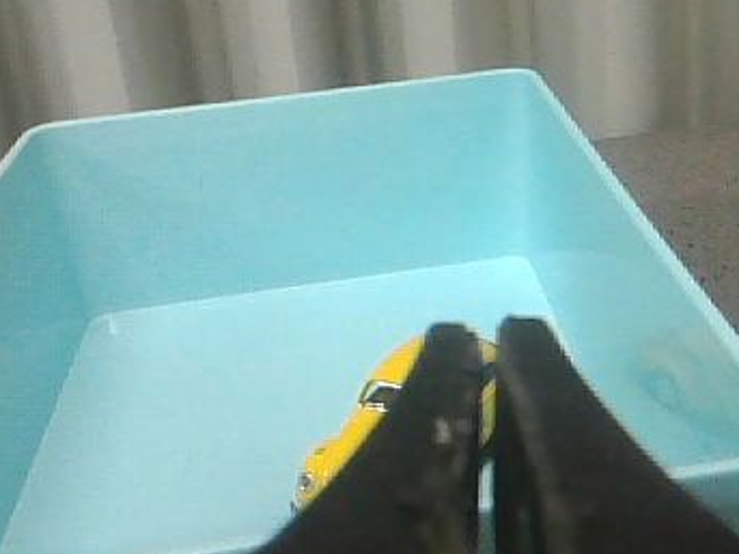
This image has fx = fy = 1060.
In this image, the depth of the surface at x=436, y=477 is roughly 8.0 cm.
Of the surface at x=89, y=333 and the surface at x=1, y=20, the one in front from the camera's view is the surface at x=89, y=333.
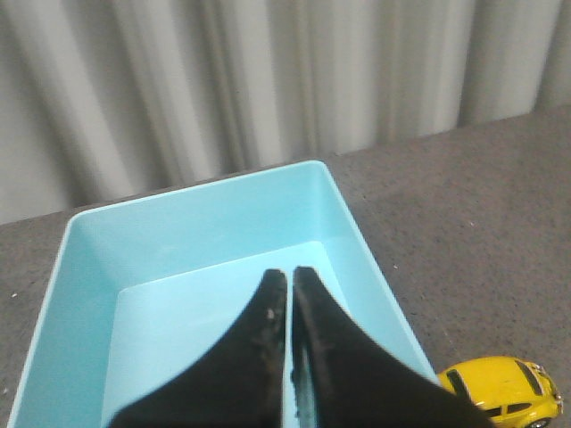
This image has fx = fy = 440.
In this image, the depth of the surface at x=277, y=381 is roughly 6.3 cm.
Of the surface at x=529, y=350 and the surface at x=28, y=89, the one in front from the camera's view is the surface at x=529, y=350.
